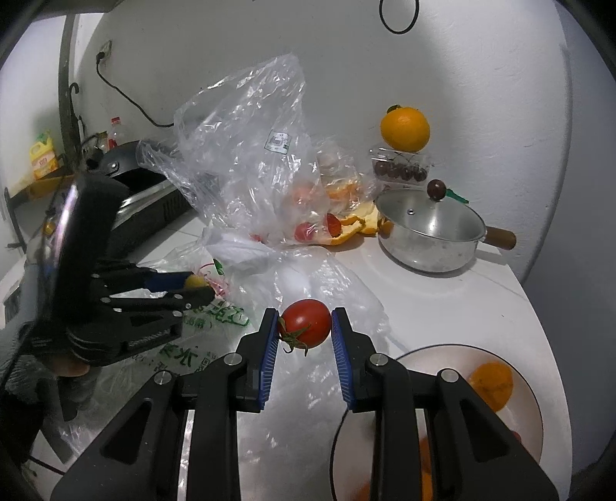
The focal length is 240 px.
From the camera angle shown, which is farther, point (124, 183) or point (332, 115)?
point (332, 115)

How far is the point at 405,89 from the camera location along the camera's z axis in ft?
1.322

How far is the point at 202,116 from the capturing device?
24.4 centimetres

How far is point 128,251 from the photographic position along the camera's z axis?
0.325 metres

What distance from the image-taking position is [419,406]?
2.42 inches

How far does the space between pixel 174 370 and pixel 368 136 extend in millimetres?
556

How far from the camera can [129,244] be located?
323mm

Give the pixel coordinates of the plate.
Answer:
[537, 416]

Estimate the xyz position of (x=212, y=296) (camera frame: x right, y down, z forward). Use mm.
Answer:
(-85, 41, 206)

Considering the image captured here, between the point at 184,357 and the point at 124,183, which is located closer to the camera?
the point at 184,357

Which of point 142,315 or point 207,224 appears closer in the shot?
point 142,315

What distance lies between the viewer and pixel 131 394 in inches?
5.74

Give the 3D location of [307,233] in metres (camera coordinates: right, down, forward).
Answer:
(0.005, -0.025, 0.317)

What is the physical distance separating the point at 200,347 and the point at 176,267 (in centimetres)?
10.3

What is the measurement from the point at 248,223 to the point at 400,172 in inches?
11.89

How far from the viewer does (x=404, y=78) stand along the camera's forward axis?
38.8 cm

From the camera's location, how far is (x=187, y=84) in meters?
0.485

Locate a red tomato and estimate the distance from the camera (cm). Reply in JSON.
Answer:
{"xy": [305, 322], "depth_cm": 10.9}

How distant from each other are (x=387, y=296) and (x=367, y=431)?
15.7 cm
